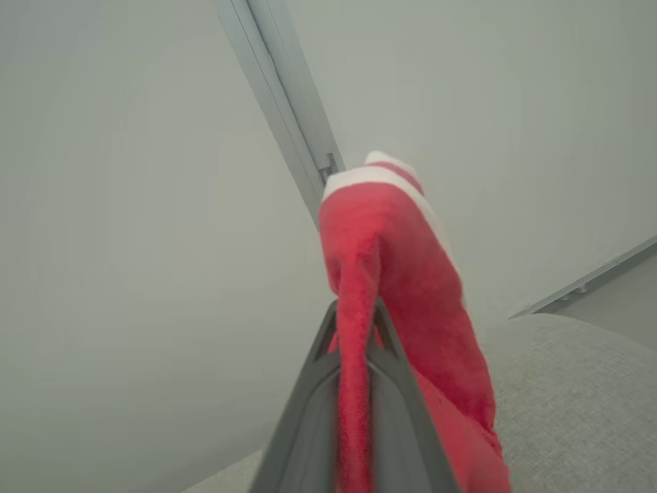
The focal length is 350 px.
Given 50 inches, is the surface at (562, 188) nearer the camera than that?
yes
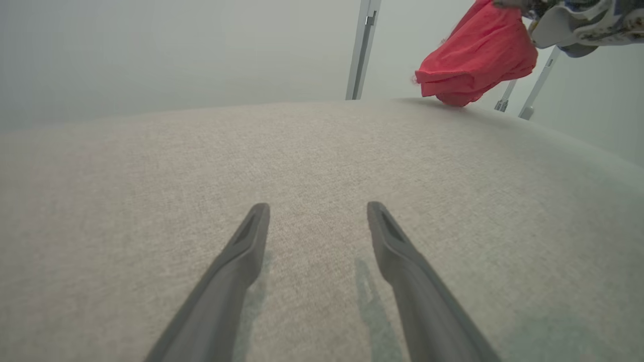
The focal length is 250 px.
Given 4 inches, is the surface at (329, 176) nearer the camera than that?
no
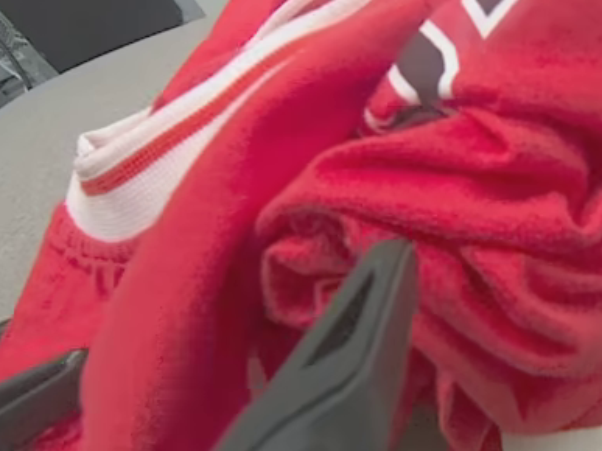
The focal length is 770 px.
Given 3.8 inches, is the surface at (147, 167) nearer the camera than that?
no
